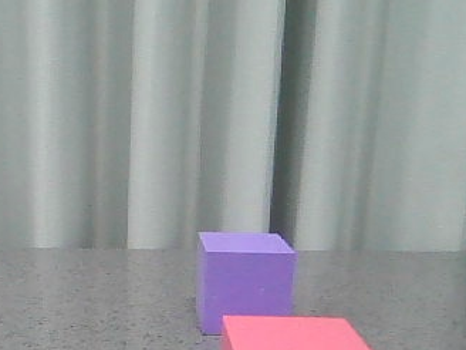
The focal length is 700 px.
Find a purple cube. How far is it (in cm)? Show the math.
Pixel: (245, 271)
Opposite edges: (198, 282), (292, 285)
Size in pixels = √((292 − 198)² + (285 − 282)²) = 94 px
Real size ≈ 6.4 cm
Depth = focal length × real size / size in pixels = 700 × 6.4 / 94 = 47.7 cm
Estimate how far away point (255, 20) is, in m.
0.64
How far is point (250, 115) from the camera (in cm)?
66.5
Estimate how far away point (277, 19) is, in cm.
63.0
